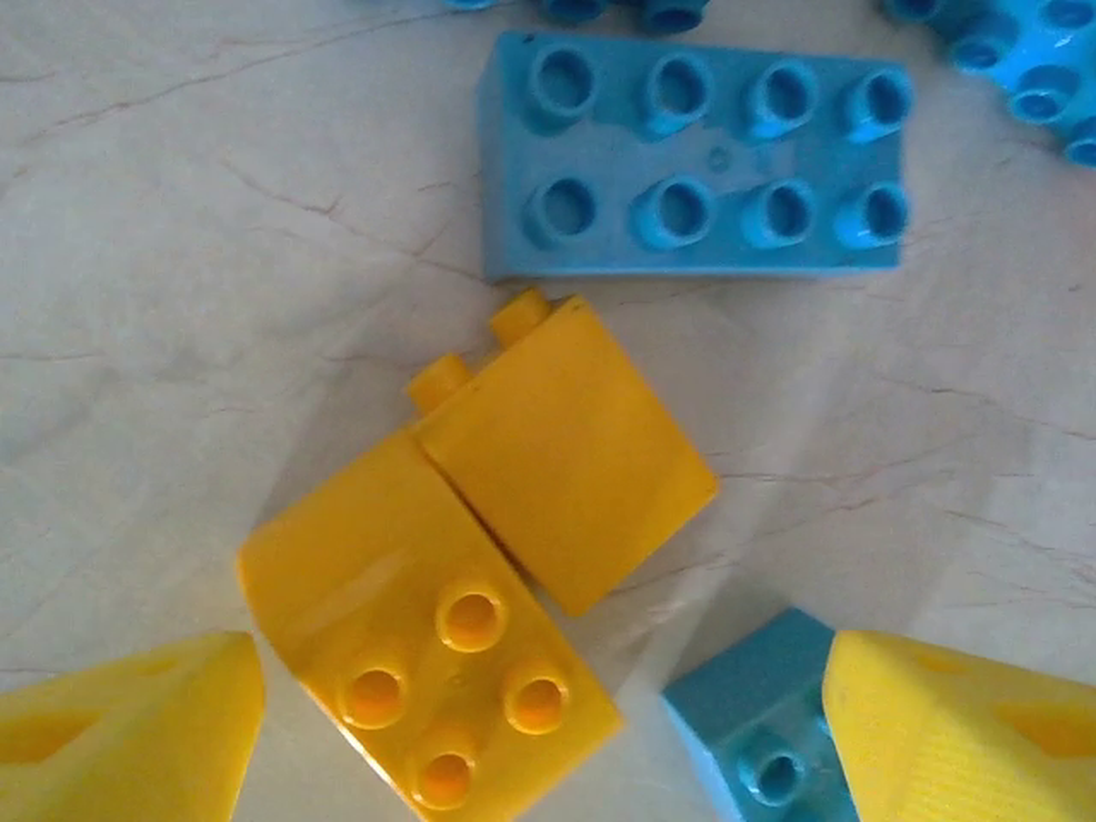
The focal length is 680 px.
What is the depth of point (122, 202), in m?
0.095
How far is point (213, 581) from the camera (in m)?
0.103
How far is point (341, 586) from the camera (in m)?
0.091
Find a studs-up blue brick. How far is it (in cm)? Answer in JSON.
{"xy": [637, 154], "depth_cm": 9.0}
